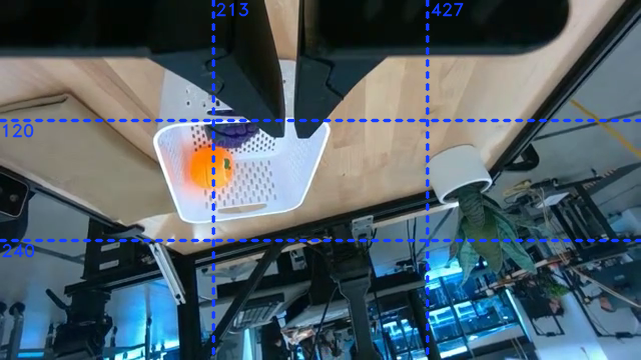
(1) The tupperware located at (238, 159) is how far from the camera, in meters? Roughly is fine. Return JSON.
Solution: {"answer_m": 0.42}
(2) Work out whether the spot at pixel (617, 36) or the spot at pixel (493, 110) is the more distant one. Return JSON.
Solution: {"answer": "spot at pixel (493, 110)"}
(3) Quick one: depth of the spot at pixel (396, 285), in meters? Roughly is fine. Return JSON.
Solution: {"answer_m": 1.15}
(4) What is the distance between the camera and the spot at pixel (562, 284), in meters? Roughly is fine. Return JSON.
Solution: {"answer_m": 3.55}
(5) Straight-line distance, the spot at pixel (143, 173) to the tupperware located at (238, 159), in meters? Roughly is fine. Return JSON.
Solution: {"answer_m": 0.12}
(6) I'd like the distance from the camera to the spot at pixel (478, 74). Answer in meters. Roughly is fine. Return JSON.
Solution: {"answer_m": 0.42}
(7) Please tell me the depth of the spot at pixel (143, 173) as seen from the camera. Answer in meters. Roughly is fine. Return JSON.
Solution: {"answer_m": 0.40}
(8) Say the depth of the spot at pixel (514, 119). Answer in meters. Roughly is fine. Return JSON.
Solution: {"answer_m": 0.54}
